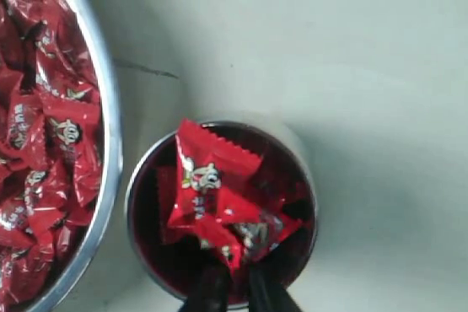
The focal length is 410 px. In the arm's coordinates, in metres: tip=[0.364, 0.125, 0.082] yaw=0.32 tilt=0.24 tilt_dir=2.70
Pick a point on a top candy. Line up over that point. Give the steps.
Top candy: pixel (207, 198)
Where the gripper would land: (269, 210)
Offset right in the picture ~ -0.013 m
Offset up in the picture ~ 0.025 m
Picture right, in the arm's axes = (cos(yaw), sin(yaw)) = (cos(0.32), sin(0.32)) = (0.949, 0.315)
Picture up, in the arm's axes = (-sin(yaw), cos(yaw)) = (-0.315, 0.949)
Move = offset right * picture right + offset up * picture up = -0.013 * (0.949, 0.315) + 0.025 * (-0.315, 0.949) = (-0.020, 0.020) m
Goal = tip + move = (0.364, 0.125) + (-0.020, 0.020) = (0.344, 0.145) m
Distance to move = sqrt((-0.020)**2 + 0.020**2) = 0.028 m
Lined up to begin with (within 0.02 m)? 0.028 >= 0.02, so no
